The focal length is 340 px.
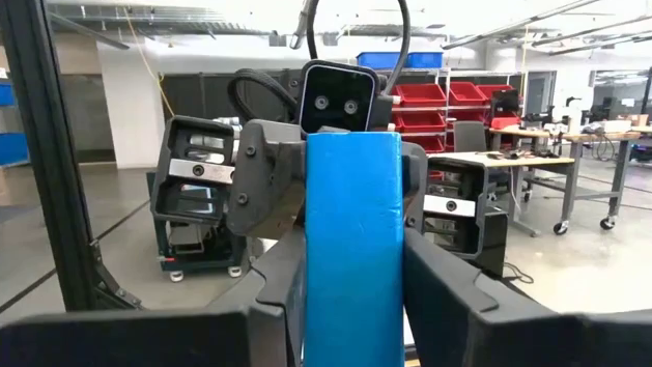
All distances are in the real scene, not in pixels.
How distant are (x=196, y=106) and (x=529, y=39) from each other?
4886 millimetres

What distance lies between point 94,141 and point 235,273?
3.845 meters

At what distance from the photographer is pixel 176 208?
0.600 ft

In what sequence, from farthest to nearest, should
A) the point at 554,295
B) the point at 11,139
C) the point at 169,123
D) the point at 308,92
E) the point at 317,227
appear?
1. the point at 11,139
2. the point at 554,295
3. the point at 308,92
4. the point at 169,123
5. the point at 317,227

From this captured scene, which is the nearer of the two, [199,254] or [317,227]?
[317,227]

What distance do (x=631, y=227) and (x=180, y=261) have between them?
13.767ft

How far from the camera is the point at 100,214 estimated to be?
12.883 feet

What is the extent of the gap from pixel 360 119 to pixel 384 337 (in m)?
0.147

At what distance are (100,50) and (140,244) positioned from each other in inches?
133.80

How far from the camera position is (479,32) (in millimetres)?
4999

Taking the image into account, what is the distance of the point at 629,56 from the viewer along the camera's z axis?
4821 millimetres

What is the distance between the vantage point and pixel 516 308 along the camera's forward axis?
6.0 centimetres

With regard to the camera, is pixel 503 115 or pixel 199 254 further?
pixel 503 115

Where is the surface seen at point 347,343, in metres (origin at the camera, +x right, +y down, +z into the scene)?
(0.006, 0.045, 0.093)

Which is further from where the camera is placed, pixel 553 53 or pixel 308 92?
pixel 553 53

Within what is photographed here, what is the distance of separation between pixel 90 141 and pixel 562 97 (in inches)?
234.91

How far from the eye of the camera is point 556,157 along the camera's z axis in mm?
3132

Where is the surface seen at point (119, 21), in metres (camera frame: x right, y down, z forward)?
(-2.830, -2.223, 4.568)

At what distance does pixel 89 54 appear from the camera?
15.804 ft

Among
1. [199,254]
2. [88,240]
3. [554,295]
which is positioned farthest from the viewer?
[199,254]

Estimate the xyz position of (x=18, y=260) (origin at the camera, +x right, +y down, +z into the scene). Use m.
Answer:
(-2.837, 0.711, 3.053)

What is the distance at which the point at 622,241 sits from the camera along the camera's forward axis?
118.68 inches

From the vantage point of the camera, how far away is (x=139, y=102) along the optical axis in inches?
199.17
